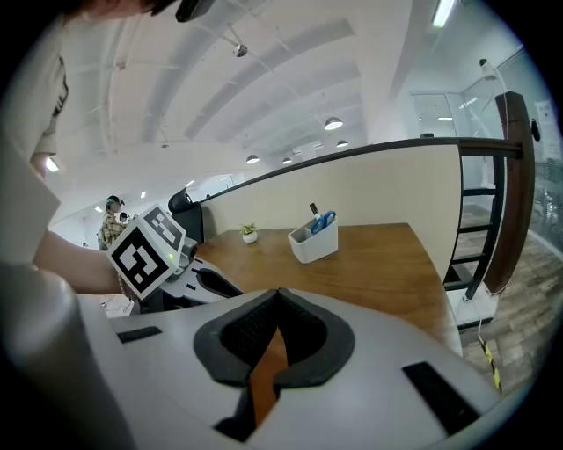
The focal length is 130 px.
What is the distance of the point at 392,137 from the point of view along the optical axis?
232.8 centimetres

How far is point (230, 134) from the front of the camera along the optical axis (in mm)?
4203

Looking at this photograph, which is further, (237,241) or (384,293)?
(237,241)

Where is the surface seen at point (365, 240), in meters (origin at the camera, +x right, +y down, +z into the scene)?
(0.246, 0.052, 0.343)

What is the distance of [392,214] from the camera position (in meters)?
0.397

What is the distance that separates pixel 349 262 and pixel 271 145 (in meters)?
6.172

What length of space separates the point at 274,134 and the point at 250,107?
68.64 inches

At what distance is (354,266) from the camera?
260 mm

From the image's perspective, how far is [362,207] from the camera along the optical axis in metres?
0.448

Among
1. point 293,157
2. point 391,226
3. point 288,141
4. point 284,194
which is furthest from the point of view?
point 293,157

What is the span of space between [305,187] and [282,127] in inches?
204.55

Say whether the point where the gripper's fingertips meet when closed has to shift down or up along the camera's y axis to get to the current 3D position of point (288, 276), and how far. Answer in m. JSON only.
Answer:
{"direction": "down", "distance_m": 0.072}

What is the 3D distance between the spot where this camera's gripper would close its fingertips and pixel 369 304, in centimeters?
17.5

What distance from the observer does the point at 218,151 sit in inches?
175.22

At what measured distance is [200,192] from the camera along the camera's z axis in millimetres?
4997

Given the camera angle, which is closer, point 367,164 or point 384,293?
point 384,293

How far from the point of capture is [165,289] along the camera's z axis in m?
0.101

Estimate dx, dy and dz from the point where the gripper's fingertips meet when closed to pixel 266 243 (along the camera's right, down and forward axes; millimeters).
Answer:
(-46, 32, 410)

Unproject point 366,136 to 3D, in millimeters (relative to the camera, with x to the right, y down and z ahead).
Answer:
(3518, -3517, 4305)

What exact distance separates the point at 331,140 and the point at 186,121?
5.515 metres

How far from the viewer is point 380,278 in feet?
0.671

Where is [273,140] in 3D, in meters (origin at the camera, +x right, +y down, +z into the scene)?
(-0.304, -3.478, 5.069)

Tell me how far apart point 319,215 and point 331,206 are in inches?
6.41

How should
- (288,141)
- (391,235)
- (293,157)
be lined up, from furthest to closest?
1. (293,157)
2. (288,141)
3. (391,235)

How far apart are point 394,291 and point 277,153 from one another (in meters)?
6.708

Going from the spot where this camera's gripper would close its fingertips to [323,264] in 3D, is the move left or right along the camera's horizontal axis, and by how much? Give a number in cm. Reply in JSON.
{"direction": "right", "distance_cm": 10.9}

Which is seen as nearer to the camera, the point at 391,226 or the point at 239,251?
the point at 391,226
